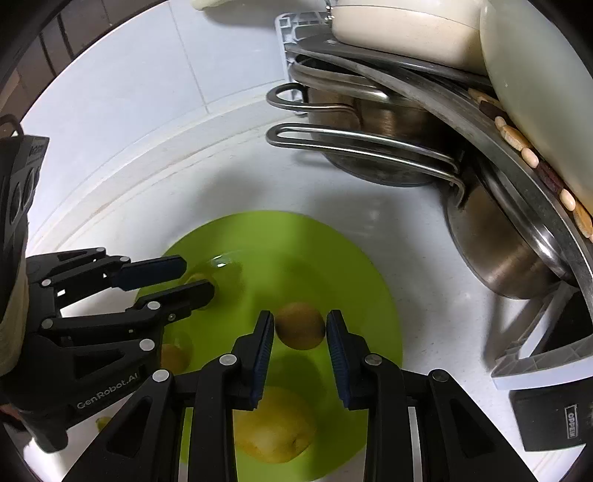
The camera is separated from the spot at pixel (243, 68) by 226 millimetres.
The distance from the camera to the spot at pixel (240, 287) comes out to 178 millimetres.
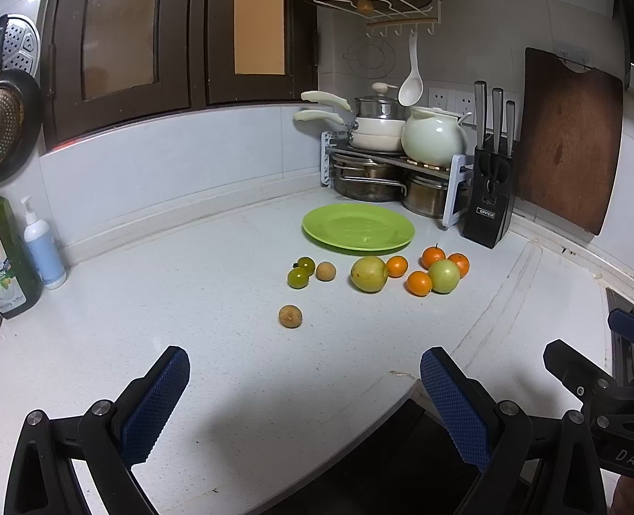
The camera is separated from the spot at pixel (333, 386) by 251 millimetres.
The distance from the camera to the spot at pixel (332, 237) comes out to 520 millimetres.
